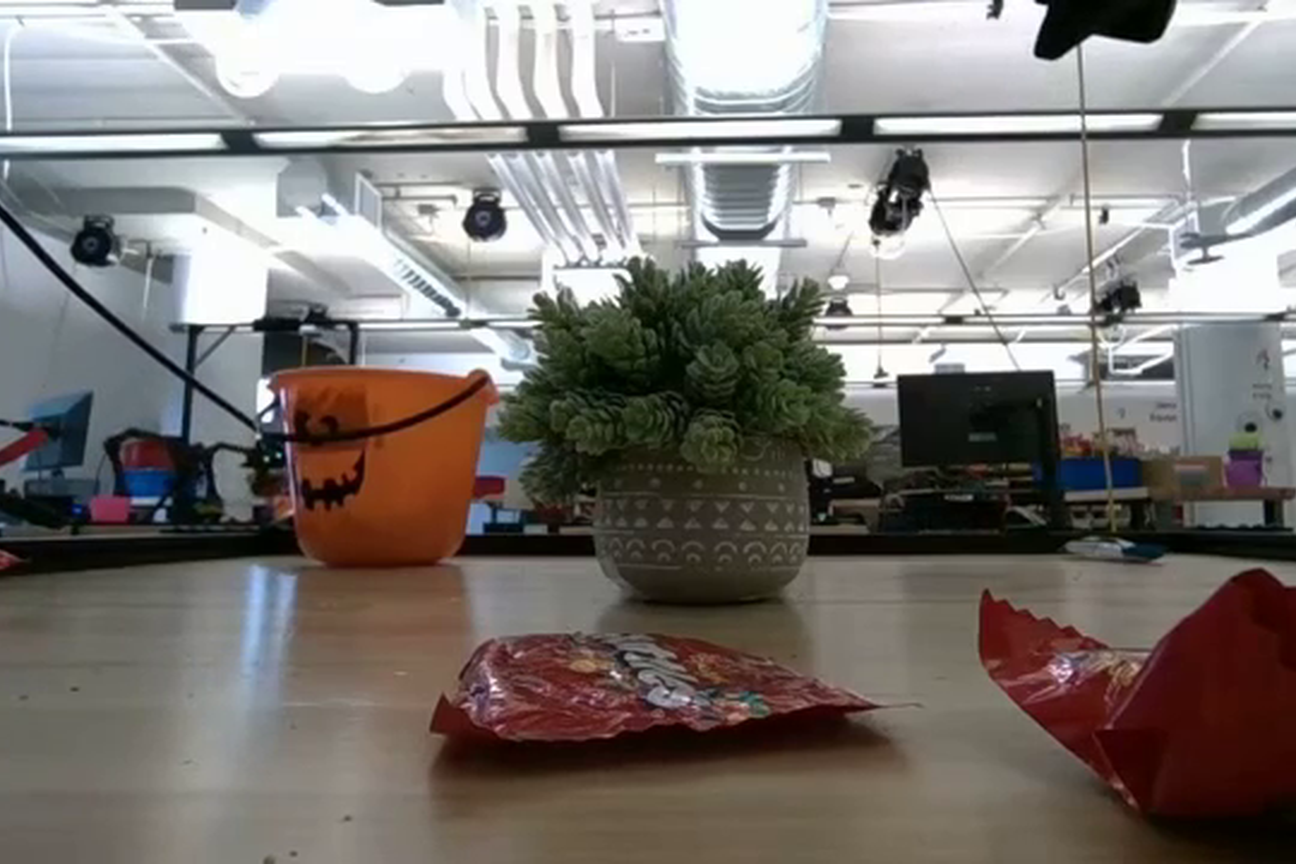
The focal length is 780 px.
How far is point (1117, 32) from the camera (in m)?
0.426
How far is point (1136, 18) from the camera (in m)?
0.425
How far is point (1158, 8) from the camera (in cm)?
39.9
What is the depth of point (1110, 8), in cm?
36.2
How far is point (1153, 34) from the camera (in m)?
0.415
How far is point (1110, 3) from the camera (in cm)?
35.8
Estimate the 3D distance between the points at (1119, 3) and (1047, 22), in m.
0.035
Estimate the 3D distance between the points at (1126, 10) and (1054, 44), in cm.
11.1
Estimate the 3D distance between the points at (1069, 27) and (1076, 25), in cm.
0.3
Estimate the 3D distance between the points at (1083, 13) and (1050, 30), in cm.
1.6
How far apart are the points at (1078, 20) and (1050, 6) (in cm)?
1.7
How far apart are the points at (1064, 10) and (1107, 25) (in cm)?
8.9
